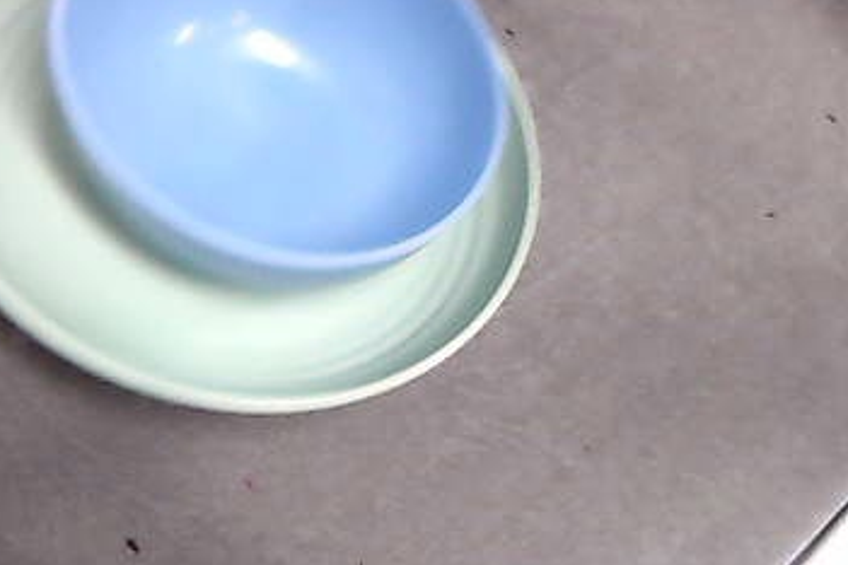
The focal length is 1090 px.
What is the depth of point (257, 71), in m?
0.417
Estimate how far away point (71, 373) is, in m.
0.375
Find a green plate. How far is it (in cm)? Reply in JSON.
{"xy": [170, 334], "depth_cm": 37.3}
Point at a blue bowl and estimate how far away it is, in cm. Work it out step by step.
Location: (276, 73)
Edges: (70, 127), (485, 24)
Size in pixels = √((485 - 70)² + (127 - 24)²) = 428 px
Actual size ≈ 15.5 cm
Depth = focal length × actual size / size in pixels = 1090 × 15.5 / 428 = 39.5 cm
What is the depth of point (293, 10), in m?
0.414
